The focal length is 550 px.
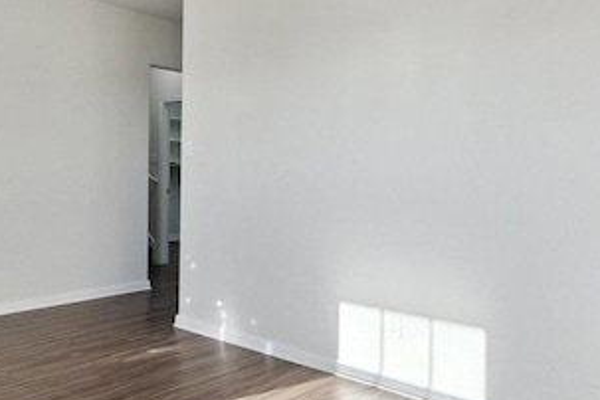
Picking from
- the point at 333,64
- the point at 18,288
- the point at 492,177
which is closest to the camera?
the point at 492,177

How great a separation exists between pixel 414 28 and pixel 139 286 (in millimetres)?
3789

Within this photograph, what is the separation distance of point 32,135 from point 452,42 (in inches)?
139

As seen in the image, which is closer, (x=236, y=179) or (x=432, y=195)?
(x=432, y=195)

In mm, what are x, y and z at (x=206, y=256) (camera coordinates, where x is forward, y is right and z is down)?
(4070, -727, 432)

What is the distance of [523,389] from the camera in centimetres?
281

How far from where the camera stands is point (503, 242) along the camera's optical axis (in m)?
2.88

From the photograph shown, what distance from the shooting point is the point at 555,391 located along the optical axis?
2.74m

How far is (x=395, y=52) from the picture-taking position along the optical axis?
3.22 meters

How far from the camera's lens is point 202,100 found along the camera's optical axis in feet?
13.4

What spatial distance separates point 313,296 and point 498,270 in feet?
3.70

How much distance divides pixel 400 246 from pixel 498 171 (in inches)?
25.4

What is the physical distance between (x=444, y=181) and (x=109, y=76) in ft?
11.8

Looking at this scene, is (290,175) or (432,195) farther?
(290,175)

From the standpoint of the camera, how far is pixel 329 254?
3.47 m

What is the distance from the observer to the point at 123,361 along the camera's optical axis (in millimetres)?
3379

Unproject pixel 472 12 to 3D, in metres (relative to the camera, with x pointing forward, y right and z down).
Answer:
(2.98, 0.83, -0.94)

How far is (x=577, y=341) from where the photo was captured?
2701 mm

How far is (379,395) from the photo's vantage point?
123 inches

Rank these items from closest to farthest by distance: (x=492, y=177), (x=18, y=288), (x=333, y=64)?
1. (x=492, y=177)
2. (x=333, y=64)
3. (x=18, y=288)

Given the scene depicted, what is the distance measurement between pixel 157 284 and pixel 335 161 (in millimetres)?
3245

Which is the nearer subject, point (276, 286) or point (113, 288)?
point (276, 286)

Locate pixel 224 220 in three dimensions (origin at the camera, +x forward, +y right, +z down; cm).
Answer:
(397, -58, 16)
